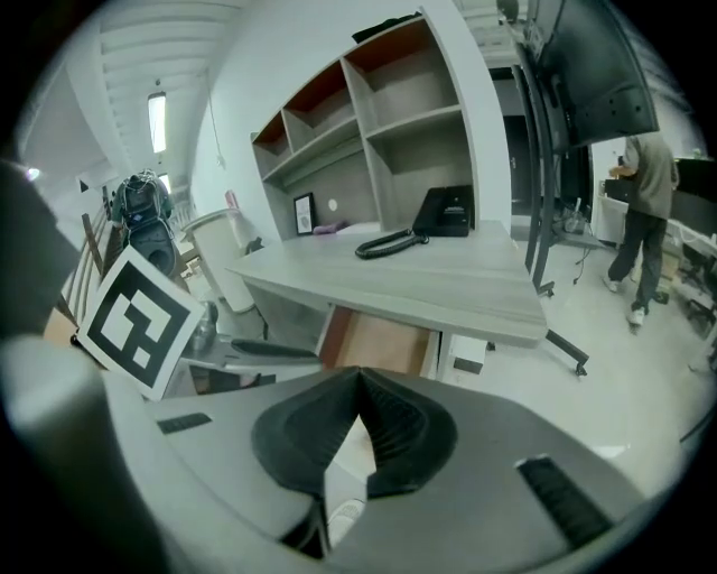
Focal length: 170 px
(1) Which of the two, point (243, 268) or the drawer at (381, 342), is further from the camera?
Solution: point (243, 268)
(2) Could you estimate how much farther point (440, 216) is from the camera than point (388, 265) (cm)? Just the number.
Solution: 7.7
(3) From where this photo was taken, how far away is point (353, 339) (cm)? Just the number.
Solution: 33.5
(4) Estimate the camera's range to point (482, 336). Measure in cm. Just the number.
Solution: 11.4
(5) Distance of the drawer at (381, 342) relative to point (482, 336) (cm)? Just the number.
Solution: 20.9
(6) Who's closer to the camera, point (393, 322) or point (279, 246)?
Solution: point (393, 322)
